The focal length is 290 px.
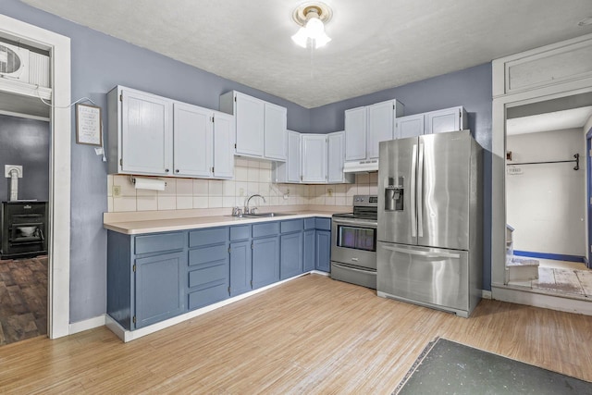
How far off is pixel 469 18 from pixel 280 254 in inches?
119

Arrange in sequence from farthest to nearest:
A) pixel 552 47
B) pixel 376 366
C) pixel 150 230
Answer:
pixel 552 47 > pixel 150 230 > pixel 376 366

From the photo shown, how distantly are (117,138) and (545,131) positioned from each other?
249 inches

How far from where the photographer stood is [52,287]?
2.39m

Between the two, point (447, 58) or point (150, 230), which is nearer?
point (150, 230)

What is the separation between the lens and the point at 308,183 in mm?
4570

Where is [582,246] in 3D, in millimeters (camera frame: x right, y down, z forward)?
(4540, 777, 4598)

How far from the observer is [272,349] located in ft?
7.27

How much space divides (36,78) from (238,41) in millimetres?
1709

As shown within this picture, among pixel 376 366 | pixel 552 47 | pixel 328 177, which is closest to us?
pixel 376 366

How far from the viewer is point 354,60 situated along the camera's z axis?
3.20 metres

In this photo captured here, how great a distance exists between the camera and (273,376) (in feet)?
6.22

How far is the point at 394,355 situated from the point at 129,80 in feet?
11.0

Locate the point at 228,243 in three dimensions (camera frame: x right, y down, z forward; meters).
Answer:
(-0.71, 0.48, 3.02)

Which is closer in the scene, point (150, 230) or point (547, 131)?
point (150, 230)

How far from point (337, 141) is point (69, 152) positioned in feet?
10.5

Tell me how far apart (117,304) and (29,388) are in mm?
781

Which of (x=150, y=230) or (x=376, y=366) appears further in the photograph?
(x=150, y=230)

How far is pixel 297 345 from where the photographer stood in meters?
2.27

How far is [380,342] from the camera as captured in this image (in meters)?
2.31

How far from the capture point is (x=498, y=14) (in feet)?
7.78

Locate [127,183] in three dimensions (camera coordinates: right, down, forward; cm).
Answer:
(-164, -13, 282)

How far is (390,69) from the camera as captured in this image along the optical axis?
344cm
